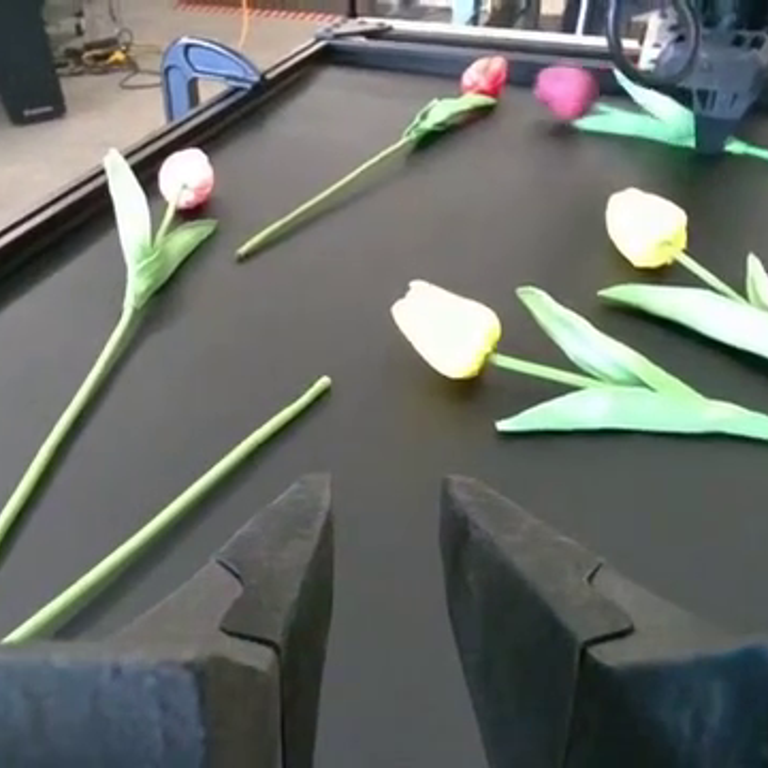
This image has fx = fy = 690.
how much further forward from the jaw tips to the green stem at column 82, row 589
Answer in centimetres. 8
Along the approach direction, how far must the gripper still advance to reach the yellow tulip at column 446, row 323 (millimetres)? 175
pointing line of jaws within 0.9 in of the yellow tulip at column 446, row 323 No.
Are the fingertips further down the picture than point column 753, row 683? No.
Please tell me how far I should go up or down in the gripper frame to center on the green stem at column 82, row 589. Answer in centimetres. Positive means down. 8
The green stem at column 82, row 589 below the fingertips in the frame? Yes.
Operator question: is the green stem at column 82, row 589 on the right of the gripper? No.
